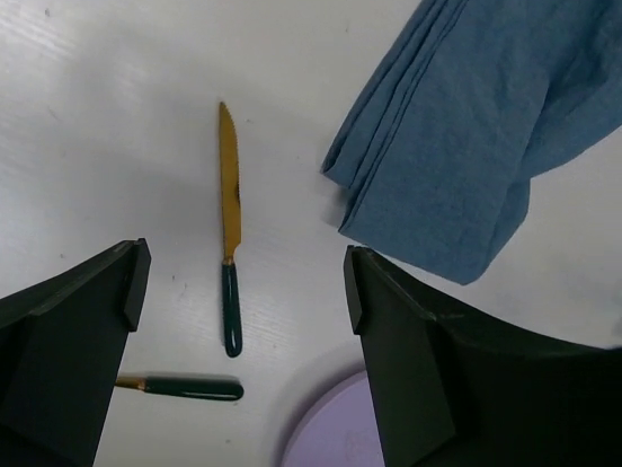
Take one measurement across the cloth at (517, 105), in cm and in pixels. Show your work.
Real size ~ 17.2 cm
Edges: (404, 30), (584, 150)
Apparent size = sqrt((584 - 404)**2 + (150 - 30)**2) = 216 px
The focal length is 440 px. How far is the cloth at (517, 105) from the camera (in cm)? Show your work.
Distance = focal length * real size / apparent size = 440 * 17.2 / 216 = 35.0 cm
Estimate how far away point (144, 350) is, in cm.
33.0
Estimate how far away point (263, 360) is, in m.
0.37
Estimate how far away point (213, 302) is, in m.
0.34
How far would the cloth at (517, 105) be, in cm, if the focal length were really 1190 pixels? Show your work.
Distance = focal length * real size / apparent size = 1190 * 17.2 / 216 = 94.8 cm
